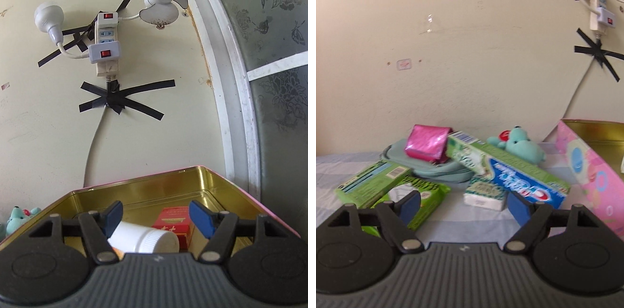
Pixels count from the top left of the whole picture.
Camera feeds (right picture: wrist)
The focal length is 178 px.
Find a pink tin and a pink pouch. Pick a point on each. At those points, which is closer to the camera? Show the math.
Pink tin: pixel (593, 175), depth ≈ 21.6 cm
Pink pouch: pixel (428, 143), depth ≈ 34.2 cm
Comparison: 21.6 < 34.2
Closer to the camera: pink tin
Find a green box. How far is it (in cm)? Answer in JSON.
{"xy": [373, 183], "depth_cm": 26.2}
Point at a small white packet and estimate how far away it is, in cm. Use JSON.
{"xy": [483, 196], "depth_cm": 23.5}
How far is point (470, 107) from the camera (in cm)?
40.8
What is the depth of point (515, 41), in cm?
33.2
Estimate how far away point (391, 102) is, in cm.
40.0
